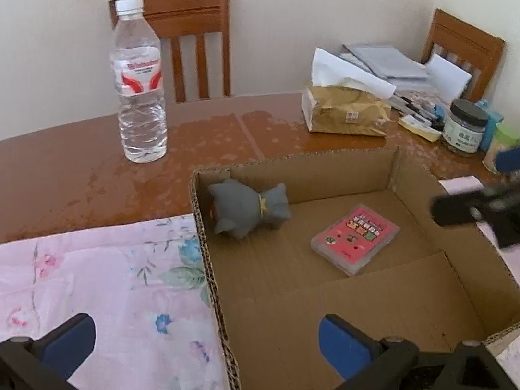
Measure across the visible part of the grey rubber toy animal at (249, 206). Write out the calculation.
Physical size ≈ 7.1 cm
Edges: (212, 211), (287, 201)
Size in the image = sqrt((287 - 212)^2 + (211 - 201)^2) = 76 px
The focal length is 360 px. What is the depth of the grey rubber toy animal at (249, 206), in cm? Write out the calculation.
Distance = focal length * physical size / size in the image = 360 * 7.1 / 76 = 33.6 cm
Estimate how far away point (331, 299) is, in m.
0.292
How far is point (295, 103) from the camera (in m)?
0.595
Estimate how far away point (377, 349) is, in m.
0.095
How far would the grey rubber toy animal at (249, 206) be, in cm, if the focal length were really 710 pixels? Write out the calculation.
Distance = focal length * physical size / size in the image = 710 * 7.1 / 76 = 66.3 cm
